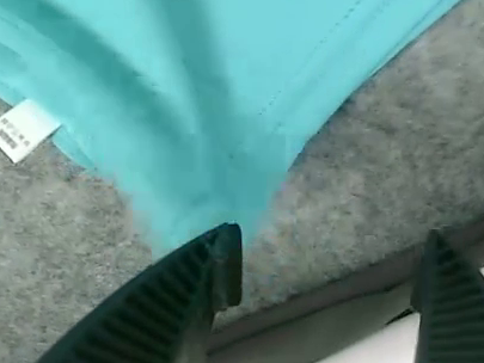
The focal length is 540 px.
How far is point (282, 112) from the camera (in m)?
0.188
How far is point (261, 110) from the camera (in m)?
0.187
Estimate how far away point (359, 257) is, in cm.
21.3
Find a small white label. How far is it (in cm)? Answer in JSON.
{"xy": [24, 133], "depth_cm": 18.3}
